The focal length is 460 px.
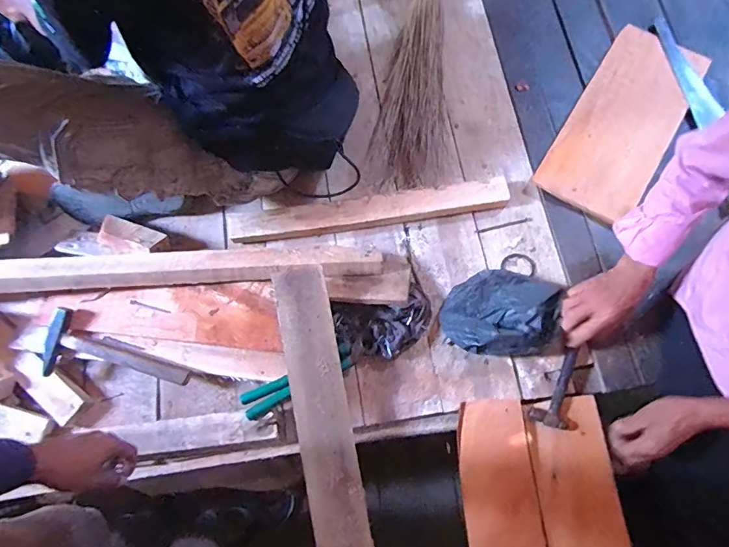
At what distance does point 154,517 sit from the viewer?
3.559ft

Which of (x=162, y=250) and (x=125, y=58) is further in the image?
(x=125, y=58)

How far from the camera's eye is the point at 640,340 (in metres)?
0.824

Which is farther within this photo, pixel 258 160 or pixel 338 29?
pixel 338 29

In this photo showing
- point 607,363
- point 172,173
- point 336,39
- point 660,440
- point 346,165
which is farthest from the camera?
point 336,39

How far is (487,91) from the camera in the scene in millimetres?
1009

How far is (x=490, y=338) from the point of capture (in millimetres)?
759

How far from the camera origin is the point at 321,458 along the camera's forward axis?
0.743 m

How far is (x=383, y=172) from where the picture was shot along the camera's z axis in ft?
3.169

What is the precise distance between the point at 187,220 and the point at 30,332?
0.345 metres

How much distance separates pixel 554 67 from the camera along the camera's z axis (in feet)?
3.347

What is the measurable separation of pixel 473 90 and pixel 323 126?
1.279 ft

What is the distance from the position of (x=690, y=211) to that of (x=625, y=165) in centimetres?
23.4

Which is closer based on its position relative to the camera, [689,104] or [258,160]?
[258,160]

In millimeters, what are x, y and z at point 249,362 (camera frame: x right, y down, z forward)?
(-205, 159, 822)

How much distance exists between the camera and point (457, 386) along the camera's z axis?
0.823 metres

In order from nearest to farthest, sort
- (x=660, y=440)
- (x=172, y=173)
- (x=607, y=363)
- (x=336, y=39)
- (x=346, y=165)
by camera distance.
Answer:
(x=660, y=440) < (x=172, y=173) < (x=607, y=363) < (x=346, y=165) < (x=336, y=39)

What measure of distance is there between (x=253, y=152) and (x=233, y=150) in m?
0.035

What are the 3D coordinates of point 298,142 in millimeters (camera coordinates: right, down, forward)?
(-116, -231, 809)

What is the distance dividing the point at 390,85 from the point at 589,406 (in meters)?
0.753

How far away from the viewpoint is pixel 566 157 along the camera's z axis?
3.061 ft

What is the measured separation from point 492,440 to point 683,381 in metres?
0.319

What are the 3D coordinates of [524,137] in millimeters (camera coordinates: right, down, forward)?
(343, -291, 981)
